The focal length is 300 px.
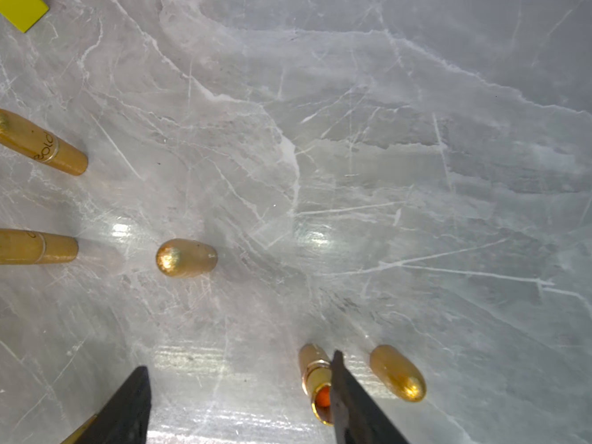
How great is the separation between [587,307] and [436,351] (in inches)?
3.51

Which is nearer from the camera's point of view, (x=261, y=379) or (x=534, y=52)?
(x=261, y=379)

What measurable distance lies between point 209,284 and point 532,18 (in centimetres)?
27.9

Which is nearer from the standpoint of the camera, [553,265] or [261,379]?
[261,379]

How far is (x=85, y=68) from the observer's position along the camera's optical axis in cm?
20.8

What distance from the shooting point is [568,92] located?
9.00 inches

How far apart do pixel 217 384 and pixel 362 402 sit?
0.442 feet

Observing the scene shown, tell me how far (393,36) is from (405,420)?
0.236 m

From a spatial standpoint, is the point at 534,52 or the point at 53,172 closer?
the point at 53,172

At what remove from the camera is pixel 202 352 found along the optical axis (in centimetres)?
19.0

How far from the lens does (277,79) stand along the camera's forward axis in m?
0.217

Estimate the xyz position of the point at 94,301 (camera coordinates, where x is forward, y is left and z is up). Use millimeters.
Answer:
(188, 141, -52)

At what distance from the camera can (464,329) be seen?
205mm

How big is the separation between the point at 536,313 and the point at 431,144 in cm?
11.2

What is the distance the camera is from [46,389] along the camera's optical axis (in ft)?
0.585

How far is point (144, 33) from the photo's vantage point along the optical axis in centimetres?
21.4

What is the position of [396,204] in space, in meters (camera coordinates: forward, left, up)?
(0.211, -0.063, 0.011)

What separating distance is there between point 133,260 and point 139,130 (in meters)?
0.090

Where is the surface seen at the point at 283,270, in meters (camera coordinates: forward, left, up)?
(0.200, 0.010, -0.029)

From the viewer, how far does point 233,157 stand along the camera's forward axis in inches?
8.16

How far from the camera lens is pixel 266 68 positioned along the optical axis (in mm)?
217
